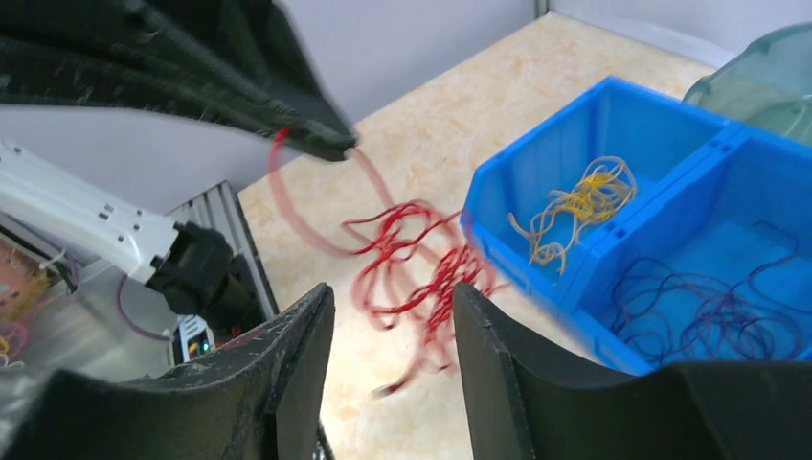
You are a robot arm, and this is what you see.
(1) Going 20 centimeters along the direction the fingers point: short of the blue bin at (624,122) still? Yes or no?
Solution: yes
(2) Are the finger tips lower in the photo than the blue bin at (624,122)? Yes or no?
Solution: Yes.
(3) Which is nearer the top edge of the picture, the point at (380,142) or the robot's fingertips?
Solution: The point at (380,142) is closer to the top edge than the robot's fingertips.
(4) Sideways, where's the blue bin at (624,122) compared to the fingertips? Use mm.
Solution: Best guess: 261 millimeters to the right.
